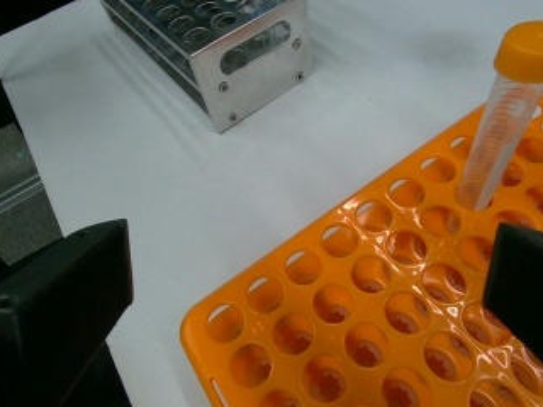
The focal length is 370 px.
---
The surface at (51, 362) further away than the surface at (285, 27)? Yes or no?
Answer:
no
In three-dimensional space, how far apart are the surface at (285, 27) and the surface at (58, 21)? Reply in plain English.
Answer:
A straight line from the surface at (285, 27) to the surface at (58, 21) would be 34.7 centimetres long.
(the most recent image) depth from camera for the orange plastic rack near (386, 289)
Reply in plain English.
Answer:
The orange plastic rack near (386, 289) sits 16.6 centimetres from the camera.
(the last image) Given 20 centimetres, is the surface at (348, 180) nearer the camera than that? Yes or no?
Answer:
no
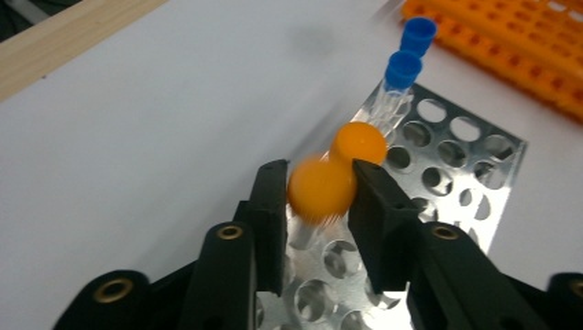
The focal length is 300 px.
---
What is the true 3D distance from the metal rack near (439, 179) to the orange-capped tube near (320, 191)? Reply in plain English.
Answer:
As the crow flies, the metal rack near (439, 179) to the orange-capped tube near (320, 191) is 11.2 centimetres.
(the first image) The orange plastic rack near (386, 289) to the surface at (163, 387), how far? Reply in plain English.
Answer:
distance from the orange plastic rack near (386, 289) to the surface at (163, 387) is roughly 13.5 centimetres
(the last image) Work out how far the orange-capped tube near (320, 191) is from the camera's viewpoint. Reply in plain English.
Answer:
The orange-capped tube near (320, 191) sits 9.1 centimetres from the camera.
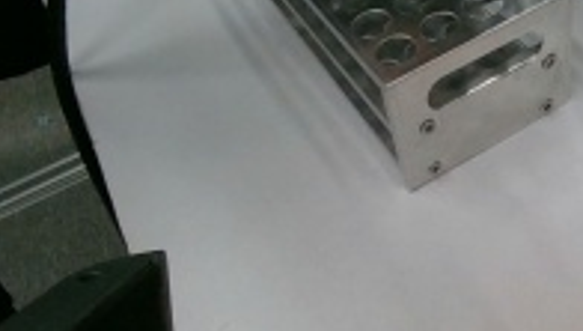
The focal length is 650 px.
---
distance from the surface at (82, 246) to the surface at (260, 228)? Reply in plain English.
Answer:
The distance of the surface at (82, 246) from the surface at (260, 228) is about 103.7 centimetres.
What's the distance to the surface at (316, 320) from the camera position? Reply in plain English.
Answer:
The range from the camera to the surface at (316, 320) is 30.2 centimetres.
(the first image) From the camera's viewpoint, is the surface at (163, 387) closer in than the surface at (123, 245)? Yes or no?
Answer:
no
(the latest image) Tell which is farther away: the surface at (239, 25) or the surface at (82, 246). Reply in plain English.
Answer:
Between the surface at (239, 25) and the surface at (82, 246), the more distant from the lens is the surface at (82, 246).
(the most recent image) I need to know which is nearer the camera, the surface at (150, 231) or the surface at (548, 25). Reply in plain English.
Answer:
The nearer to the camera, of the surface at (150, 231) and the surface at (548, 25), is the surface at (548, 25).
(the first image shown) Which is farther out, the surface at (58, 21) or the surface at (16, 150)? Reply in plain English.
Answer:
Checking the surface at (58, 21) against the surface at (16, 150), the farther from the camera turns out to be the surface at (16, 150).
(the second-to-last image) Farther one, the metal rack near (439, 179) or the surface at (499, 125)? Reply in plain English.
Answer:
Of the metal rack near (439, 179) and the surface at (499, 125), the more distant from the viewpoint is the surface at (499, 125).
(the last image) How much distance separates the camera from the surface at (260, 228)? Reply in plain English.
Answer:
The estimated depth of the surface at (260, 228) from the camera is 34.6 centimetres.
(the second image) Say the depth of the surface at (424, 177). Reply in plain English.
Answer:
The distance between the camera and the surface at (424, 177) comes out to 17.2 centimetres.
